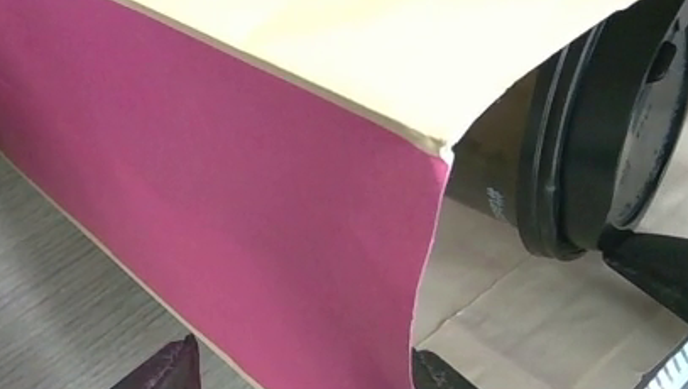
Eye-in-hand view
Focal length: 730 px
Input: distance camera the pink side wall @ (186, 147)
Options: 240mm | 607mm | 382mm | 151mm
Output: 151mm
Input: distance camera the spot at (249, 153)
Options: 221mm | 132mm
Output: 132mm
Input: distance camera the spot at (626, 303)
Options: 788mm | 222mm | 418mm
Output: 222mm
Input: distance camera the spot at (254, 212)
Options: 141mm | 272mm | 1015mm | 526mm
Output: 141mm
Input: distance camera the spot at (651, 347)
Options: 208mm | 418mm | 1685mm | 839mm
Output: 208mm
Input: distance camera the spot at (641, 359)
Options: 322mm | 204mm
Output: 204mm
